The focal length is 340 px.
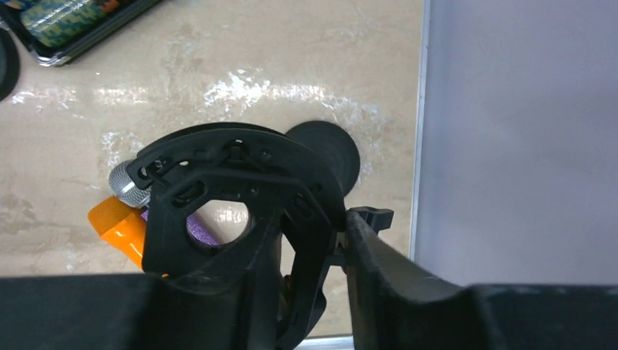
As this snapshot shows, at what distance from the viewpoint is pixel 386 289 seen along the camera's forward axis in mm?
68

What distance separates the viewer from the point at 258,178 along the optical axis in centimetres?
12.7

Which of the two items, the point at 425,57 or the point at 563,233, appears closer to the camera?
the point at 563,233

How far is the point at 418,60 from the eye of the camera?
1.372 ft

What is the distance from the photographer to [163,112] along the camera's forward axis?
403 millimetres

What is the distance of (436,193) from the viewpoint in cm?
43.1

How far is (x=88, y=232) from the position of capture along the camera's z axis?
0.422 m

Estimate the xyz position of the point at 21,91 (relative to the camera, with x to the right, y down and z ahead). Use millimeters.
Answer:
(-327, -95, 385)

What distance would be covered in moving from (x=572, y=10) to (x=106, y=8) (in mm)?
411

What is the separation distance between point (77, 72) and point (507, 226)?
0.483 meters

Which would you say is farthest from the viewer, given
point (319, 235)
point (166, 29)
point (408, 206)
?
point (408, 206)

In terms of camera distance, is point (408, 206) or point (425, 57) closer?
point (425, 57)

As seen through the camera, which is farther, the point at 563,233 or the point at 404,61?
the point at 404,61

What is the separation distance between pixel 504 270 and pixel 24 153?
1.767ft

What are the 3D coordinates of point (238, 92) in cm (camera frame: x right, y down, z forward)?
(-8.4, -10.0, 40.6)

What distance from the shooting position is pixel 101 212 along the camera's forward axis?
0.380 m

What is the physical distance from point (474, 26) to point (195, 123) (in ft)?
1.085

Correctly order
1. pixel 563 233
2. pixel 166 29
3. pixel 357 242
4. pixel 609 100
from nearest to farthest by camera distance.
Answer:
pixel 357 242 < pixel 609 100 < pixel 563 233 < pixel 166 29

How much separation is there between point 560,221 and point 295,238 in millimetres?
222

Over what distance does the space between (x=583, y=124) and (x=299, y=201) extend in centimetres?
21.9

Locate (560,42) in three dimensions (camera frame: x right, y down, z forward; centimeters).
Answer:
(18.7, -9.8, 24.2)

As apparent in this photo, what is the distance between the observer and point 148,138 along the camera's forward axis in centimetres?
40.7

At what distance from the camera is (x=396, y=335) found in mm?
60
